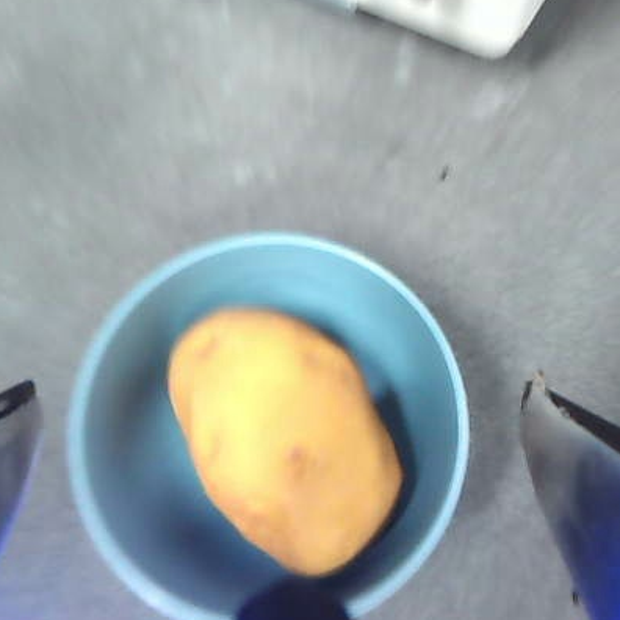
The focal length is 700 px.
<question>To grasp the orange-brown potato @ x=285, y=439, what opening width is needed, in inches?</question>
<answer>The orange-brown potato @ x=285, y=439: about 2.4 in.</answer>
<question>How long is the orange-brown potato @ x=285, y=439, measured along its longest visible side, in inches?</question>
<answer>My estimate is 3.6 in.</answer>
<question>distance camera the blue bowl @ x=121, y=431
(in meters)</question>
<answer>The blue bowl @ x=121, y=431 sits about 0.237 m away.</answer>
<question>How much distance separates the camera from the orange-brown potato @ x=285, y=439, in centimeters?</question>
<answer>It's 21.4 cm away.</answer>
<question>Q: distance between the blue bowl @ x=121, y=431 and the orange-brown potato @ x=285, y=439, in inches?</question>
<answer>I'd say 2.3 in.</answer>
